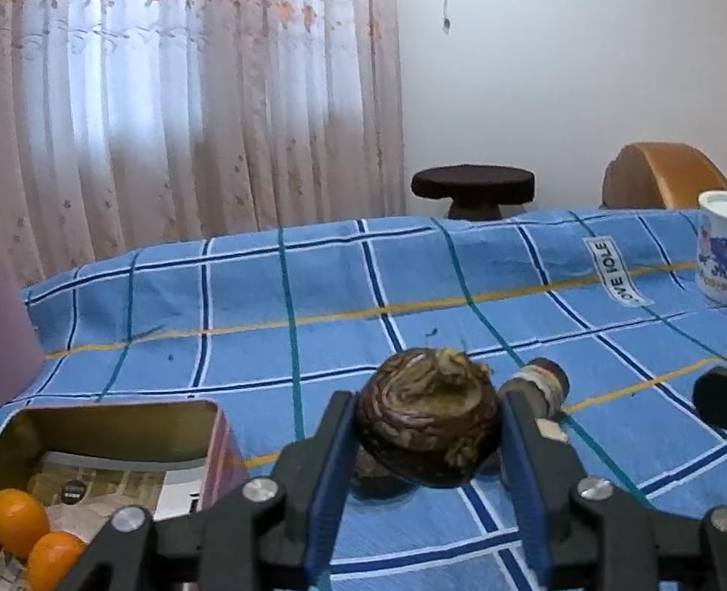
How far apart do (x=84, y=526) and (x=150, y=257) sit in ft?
0.94

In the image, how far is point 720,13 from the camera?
60.91 inches

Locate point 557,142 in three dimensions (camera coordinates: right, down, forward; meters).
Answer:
(1.061, -0.858, 2.248)

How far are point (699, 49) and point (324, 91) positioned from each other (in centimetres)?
204.6

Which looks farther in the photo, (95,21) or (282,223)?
(282,223)

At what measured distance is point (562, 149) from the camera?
2.25 m

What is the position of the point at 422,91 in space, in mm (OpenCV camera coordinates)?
(310, -1168, 2393)

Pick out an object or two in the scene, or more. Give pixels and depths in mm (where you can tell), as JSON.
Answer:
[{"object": "open gold tin", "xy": [205, 413], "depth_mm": 219}, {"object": "dark brown water chestnut", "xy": [431, 424]}]

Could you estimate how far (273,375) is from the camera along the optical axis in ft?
1.04

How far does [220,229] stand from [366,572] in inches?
53.42

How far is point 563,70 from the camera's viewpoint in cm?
207.8

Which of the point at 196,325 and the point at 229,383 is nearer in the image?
the point at 229,383

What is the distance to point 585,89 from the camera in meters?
2.07

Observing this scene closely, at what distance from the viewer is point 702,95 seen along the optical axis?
1.79m

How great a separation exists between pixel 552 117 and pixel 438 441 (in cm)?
255.0

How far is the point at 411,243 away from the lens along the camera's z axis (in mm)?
415

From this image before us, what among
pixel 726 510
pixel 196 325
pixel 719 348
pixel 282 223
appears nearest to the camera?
pixel 726 510

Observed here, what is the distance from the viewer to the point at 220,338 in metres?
0.37
